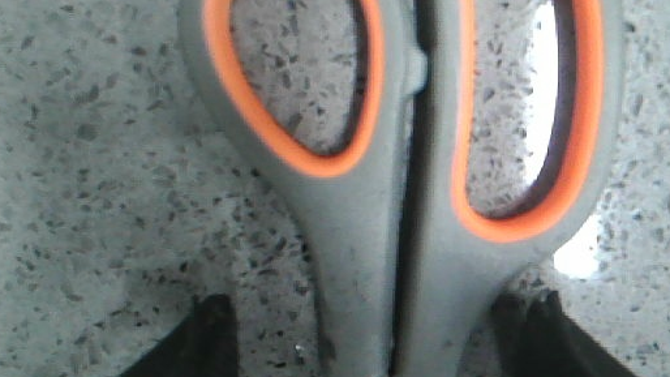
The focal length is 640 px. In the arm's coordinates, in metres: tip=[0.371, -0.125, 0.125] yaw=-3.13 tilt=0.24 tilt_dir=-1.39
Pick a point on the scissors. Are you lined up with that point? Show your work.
Scissors: pixel (412, 265)
Where the gripper would land: (381, 339)
Offset right in the picture ≈ 0.005 m
Offset up in the picture ≈ 0.014 m
Picture right, in the arm's axes = (cos(yaw), sin(yaw)) = (cos(-3.13), sin(-3.13)) = (-1.000, -0.012)
Picture up, in the arm's axes = (-sin(yaw), cos(yaw)) = (0.012, -1.000)
Move = offset right · picture right + offset up · picture up = 0.005 · (-1.000, -0.012) + 0.014 · (0.012, -1.000) = (-0.005, -0.014) m
New position = tip + move = (0.371, -0.125) + (-0.005, -0.014) = (0.366, -0.139) m
Distance to move = √((-0.005)² + (-0.014)²) = 0.015 m
Lined up (within 0.02 m)? 0.015 < 0.02, so yes
